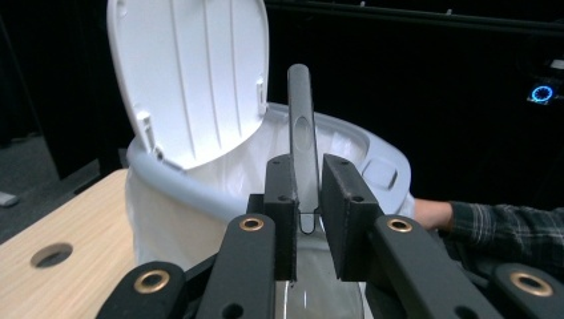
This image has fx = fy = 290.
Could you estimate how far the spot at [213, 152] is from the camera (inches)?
~10.4 in
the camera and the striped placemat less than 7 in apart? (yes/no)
not in view
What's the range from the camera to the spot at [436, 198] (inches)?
~54.0 in
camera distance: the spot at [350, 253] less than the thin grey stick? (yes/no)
yes
